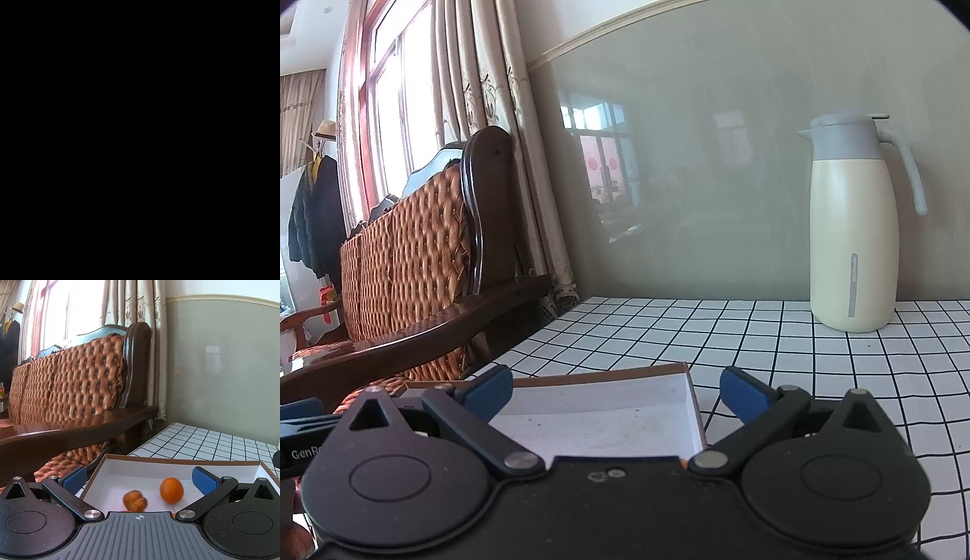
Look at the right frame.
The camera is separated from the surface at (387, 148) by 1.272 meters.
Seen from the camera, the white black-gridded tiled bench @ (776, 344) lies at a depth of 0.357 meters.
As far as I can tell, the surface at (712, 37) is 0.401 meters from the camera.
Between the surface at (556, 143) and the surface at (343, 268), the one closer to the camera is the surface at (556, 143).
